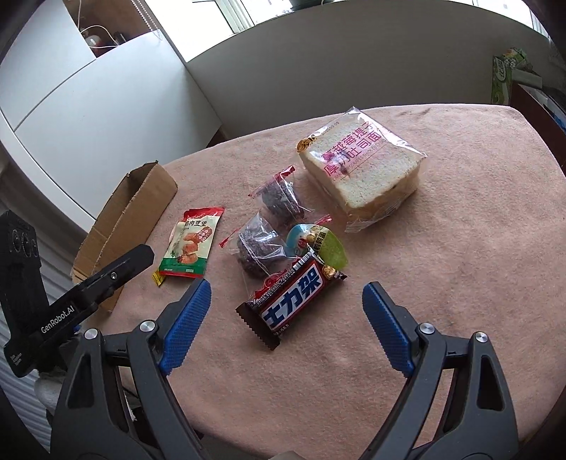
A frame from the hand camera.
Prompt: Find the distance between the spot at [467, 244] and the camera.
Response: 5.0 inches, roughly.

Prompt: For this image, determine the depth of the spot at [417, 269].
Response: The camera is 5.4 inches from the spot at [417, 269].

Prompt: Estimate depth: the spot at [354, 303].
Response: Roughly 5.7 inches.

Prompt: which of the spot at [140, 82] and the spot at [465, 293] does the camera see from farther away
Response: The spot at [140, 82] is deeper.

